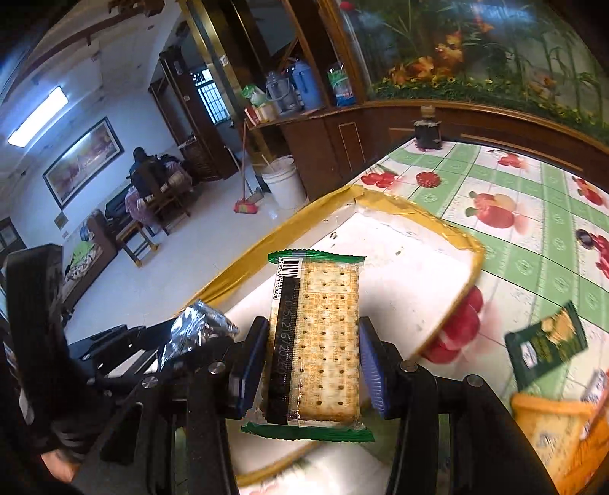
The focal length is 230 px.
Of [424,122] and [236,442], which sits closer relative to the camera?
[236,442]

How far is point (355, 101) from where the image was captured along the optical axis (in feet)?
3.67

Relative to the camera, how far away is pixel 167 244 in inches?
96.45

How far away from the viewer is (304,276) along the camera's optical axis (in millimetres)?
135

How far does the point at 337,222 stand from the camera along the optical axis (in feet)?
0.97

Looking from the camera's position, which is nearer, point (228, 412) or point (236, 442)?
point (228, 412)

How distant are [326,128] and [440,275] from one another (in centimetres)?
130.6

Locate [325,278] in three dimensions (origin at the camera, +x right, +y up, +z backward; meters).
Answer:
(0.008, -0.009, -0.134)

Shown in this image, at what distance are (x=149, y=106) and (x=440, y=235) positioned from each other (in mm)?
5318

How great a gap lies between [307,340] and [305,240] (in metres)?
0.18

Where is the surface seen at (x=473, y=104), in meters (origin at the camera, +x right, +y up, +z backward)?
(0.745, 0.723, -0.689)

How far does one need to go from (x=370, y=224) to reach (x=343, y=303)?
0.604 feet

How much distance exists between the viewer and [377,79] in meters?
0.98

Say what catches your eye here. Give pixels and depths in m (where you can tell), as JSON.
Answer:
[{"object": "orange basket", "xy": [552, 427]}, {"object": "silver packet", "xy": [198, 331], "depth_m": 0.145}, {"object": "dark green snack packet", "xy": [544, 339]}, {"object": "fruit-patterned tabletop", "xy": [533, 213]}]

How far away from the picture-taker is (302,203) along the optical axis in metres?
1.96

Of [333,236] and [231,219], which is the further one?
[231,219]

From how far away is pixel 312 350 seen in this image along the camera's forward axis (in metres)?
0.11

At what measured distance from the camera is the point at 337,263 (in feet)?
0.46
